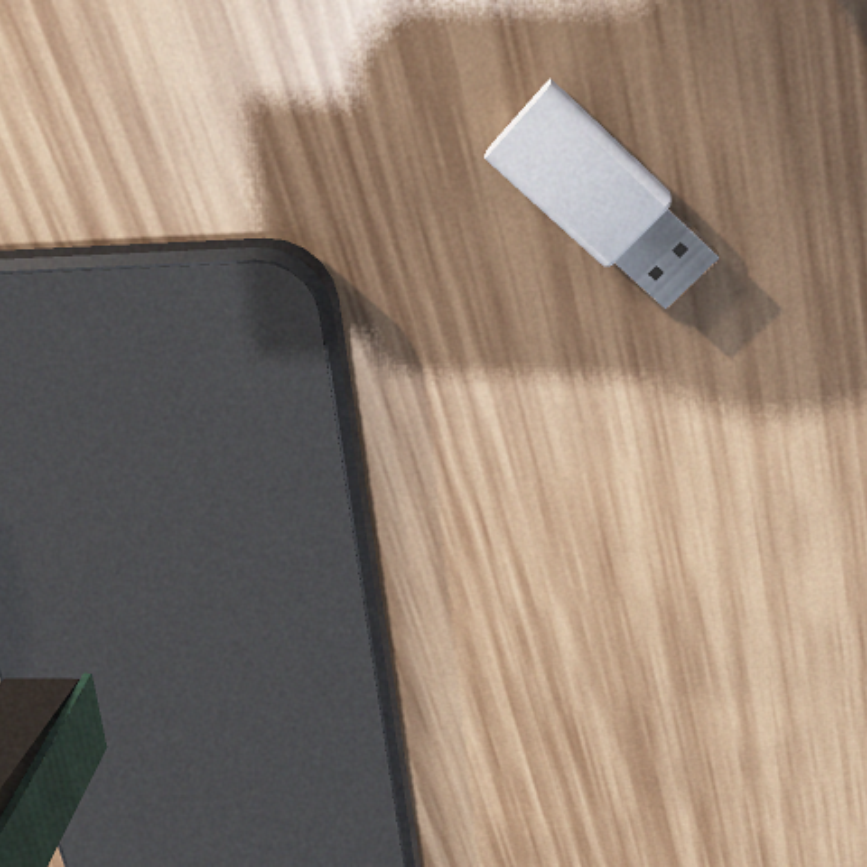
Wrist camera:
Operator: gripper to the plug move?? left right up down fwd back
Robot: 10 mm to the right, 27 mm up, 87 mm forward.
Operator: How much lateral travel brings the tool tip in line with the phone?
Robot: 65 mm to the left.
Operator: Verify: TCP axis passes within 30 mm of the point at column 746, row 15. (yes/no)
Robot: No.
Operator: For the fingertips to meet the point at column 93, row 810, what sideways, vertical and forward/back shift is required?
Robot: 91 mm to the left, 104 mm down, 92 mm forward.
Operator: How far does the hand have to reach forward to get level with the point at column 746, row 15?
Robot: Around 93 mm.
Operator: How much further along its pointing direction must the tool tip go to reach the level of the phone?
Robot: Around 90 mm.
